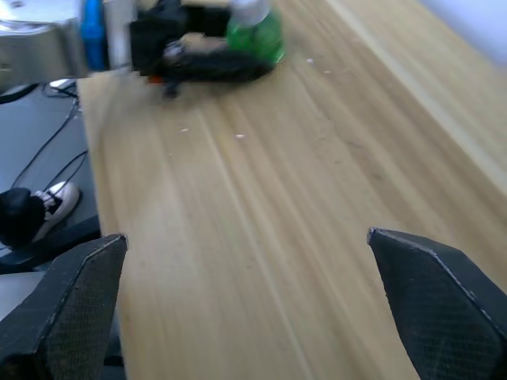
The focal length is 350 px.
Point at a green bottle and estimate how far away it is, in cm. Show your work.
Position in the image: (253, 27)
Edge pixels: (227, 27), (280, 27)
Size in pixels = 280 − 227 = 53 px
True size ≈ 4.5 cm
Distance = focal length × true size / size in pixels = 350 × 4.5 / 53 = 29.7 cm
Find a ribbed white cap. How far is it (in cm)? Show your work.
Position in the image: (250, 4)
Edge pixels: (231, 8), (270, 8)
Size in pixels = 270 − 231 = 39 px
True size ≈ 3.1 cm
Distance = focal length × true size / size in pixels = 350 × 3.1 / 39 = 27.8 cm
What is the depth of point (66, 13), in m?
0.255
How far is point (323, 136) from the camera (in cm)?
26.2
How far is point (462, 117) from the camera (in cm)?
24.0
